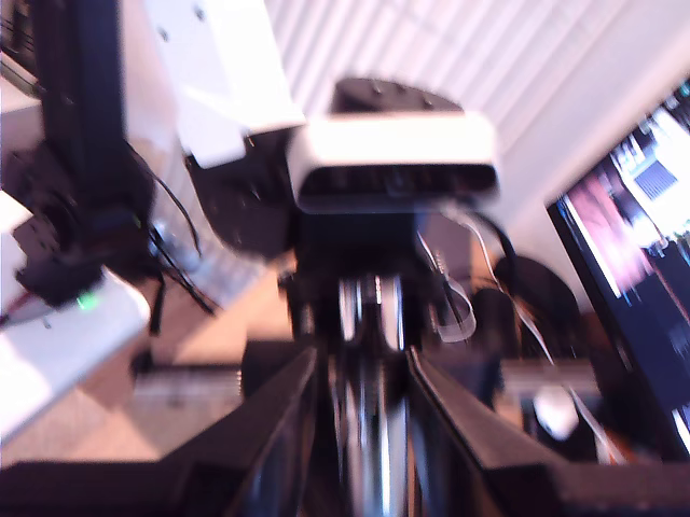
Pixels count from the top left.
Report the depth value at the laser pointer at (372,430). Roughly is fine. 5 inches.
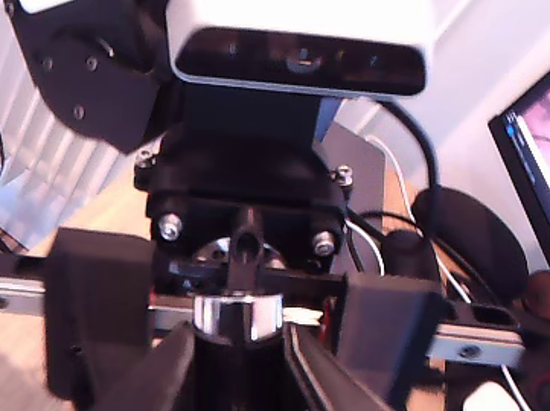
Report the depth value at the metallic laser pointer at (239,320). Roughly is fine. 5 inches.
